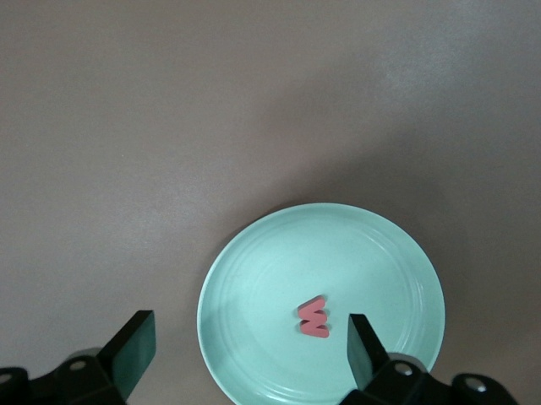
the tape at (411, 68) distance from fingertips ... can't see any tape
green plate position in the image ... (254, 278)
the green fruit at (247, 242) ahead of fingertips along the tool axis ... no green fruit in this image
